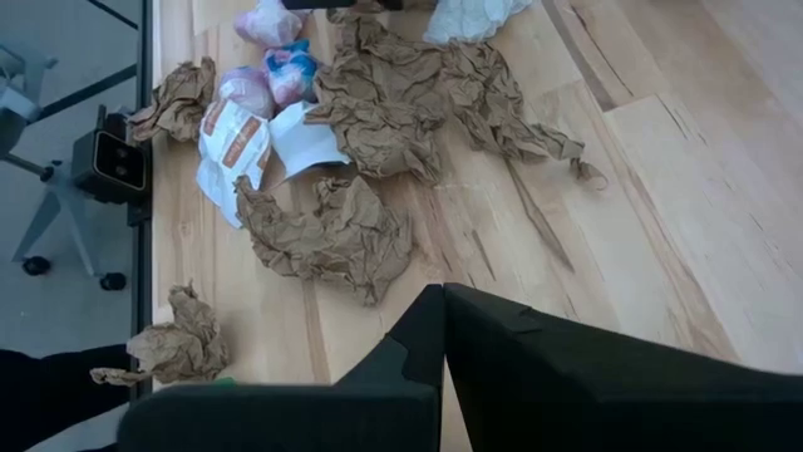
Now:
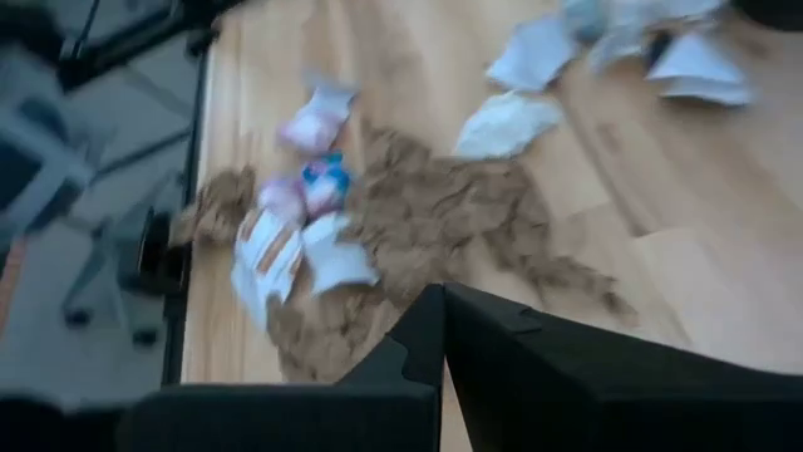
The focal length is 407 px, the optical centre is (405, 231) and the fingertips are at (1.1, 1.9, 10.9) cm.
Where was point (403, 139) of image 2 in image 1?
[370, 23]
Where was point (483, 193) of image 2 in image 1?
[455, 71]
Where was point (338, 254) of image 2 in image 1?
[307, 140]
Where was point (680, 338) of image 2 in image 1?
[643, 198]
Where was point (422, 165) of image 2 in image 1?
[391, 49]
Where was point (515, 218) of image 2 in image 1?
[488, 92]
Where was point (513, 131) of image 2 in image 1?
[487, 10]
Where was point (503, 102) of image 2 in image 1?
out of view
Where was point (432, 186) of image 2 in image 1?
[402, 72]
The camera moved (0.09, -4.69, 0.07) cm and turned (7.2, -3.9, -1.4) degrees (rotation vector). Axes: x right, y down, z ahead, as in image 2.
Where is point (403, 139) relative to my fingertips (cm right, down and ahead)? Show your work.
Same point in image 1: (370, 23)
Lens distortion: small
Without the rotation = (370, 23) rotated by (-7.2, 3.9, 1.4) degrees = (403, 84)
Parallax in y = 84 - 139 = -55 px
Pixels from centre = 84 - 231 = -147 px
Depth = (focal length × move down - pixels from centre × move ahead) / parallax = (407 × (-4.69) - (-147) × 0.07) / (-55) = (-1908.83 - (-10.29)) / (-55) = -1898.54 / (-55) = 34.5 cm
Right of the camera = (x - centre x) × depth / focal length = (403 - 405) × 34.5 / 407 = -0.2 cm
Down from the camera = (y - centre y) × depth / focal length = (139 - 231) × 34.5 / 407 = -7.8 cm
From the fingertips = (right, down, depth) - fingertips = (-0.2, -7.8, 34.5) - (1.1, 1.9, 10.9) = (-1.3, -9.7, 23.6) cm
Between the fingers? no
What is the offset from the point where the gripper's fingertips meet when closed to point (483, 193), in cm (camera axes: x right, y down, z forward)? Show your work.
Same point in image 1: (455, 71)
Lens distortion: small
Without the rotation = (455, 71) rotated by (-7.2, 3.9, 1.4) degrees = (484, 128)
Parallax in y = 128 - 193 = -65 px
Pixels from centre = 128 - 231 = -103 px
Depth = (focal length × move down - pixels from centre × move ahead) / parallax = (407 × (-4.69) - (-103) × 0.07) / (-65) = (-1908.83 - (-7.21)) / (-65) = -1901.62 / (-65) = 29.3 cm
Right of the camera = (x - centre x) × depth / focal length = (483 - 405) × 29.3 / 407 = 5.6 cm
Down from the camera = (y - centre y) × depth / focal length = (193 - 231) × 29.3 / 407 = -2.7 cm
From the fingertips = (right, down, depth) - fingertips = (5.6, -2.7, 29.3) - (1.1, 1.9, 10.9) = (4.5, -4.6, 18.4) cm
Between the fingers? no
